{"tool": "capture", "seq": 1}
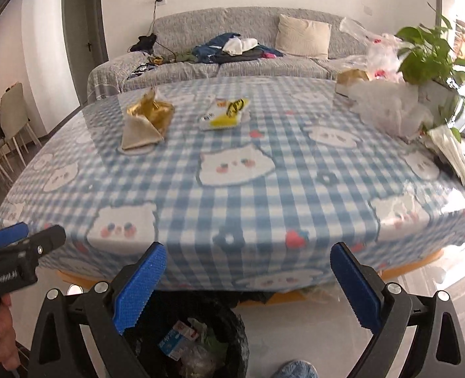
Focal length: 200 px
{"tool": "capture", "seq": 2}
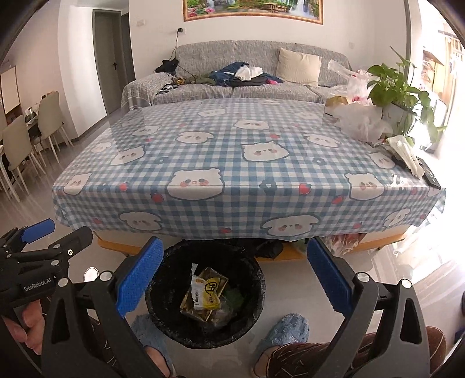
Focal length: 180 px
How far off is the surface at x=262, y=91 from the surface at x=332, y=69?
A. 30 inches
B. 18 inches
A
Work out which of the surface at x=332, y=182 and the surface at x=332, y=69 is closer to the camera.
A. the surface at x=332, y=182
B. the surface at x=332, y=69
A
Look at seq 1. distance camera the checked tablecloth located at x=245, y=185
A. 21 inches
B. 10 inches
B
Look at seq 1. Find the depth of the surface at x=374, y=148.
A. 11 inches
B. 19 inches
A
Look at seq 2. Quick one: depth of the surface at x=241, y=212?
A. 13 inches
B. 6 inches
A
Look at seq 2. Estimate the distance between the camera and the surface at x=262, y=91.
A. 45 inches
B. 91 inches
A
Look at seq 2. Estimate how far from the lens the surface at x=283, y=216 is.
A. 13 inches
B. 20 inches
A
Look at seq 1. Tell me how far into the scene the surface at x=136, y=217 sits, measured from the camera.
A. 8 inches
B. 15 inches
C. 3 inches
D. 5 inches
A
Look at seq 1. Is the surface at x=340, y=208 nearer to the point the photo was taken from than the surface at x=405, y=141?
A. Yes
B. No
A
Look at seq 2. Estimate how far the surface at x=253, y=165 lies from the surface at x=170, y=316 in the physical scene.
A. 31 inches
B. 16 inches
B
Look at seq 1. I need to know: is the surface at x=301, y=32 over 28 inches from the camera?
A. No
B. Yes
B
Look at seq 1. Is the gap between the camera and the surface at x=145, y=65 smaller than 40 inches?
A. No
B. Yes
A
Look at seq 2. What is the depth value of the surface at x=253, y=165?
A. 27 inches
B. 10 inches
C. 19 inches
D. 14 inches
D
